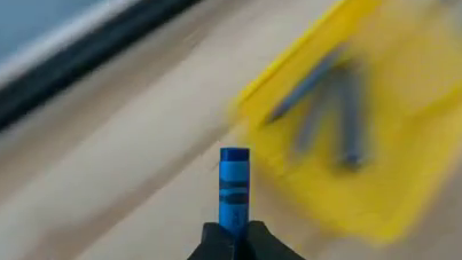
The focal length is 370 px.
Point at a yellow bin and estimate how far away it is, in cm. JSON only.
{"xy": [436, 83], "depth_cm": 28.6}
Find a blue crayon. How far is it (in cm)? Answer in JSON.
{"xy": [235, 156], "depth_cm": 9.9}
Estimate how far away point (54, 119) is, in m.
0.24
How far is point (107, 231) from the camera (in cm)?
22.5
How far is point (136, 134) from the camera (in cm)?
24.6
